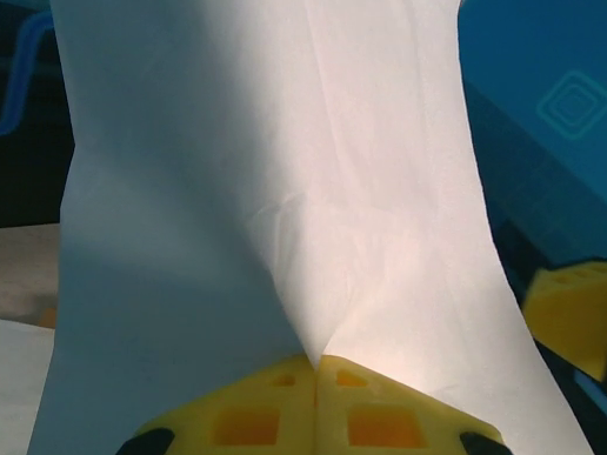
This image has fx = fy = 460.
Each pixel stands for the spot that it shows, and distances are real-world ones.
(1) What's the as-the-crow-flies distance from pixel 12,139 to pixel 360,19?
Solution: 49.8cm
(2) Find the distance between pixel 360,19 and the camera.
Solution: 12.8cm
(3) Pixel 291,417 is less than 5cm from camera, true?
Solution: No
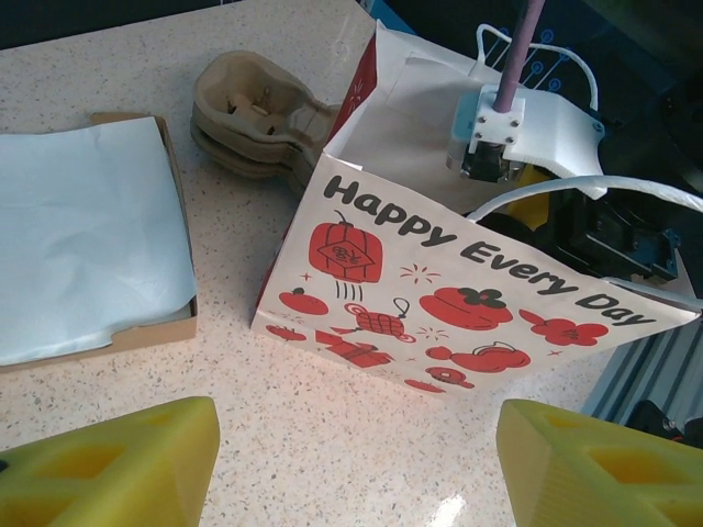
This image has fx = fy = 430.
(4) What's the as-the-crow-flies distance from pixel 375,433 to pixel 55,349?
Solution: 27.5cm
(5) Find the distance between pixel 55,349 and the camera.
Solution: 31.9cm
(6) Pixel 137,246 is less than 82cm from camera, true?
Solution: Yes
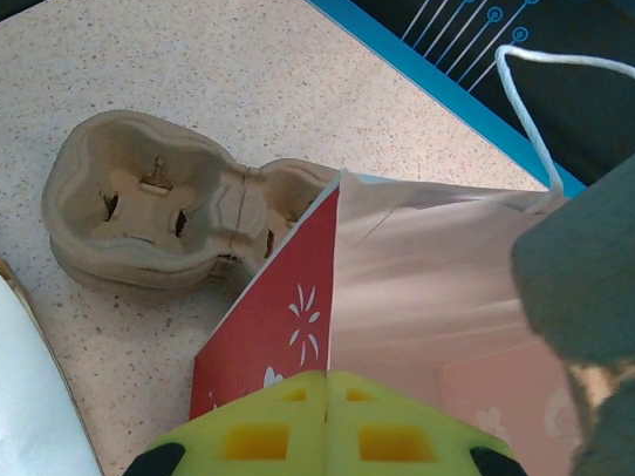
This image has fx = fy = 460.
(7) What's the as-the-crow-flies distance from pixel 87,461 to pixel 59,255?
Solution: 11.9cm
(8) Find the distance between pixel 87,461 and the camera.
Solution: 26.0cm
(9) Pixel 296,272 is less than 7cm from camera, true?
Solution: No
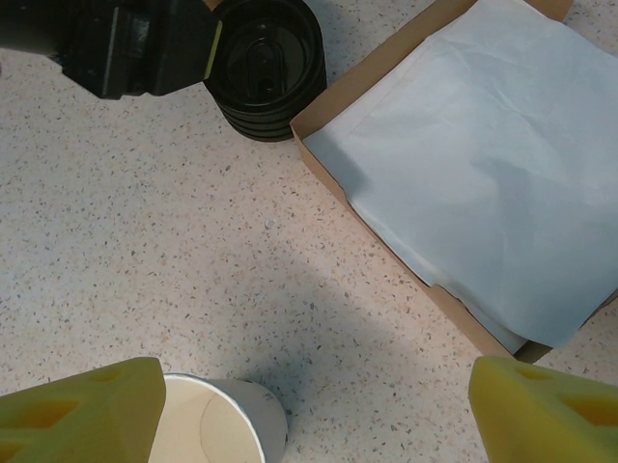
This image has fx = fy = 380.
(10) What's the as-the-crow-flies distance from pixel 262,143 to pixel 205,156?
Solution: 5.1cm
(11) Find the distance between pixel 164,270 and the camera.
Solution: 30.2cm
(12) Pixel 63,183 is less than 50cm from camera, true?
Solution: Yes
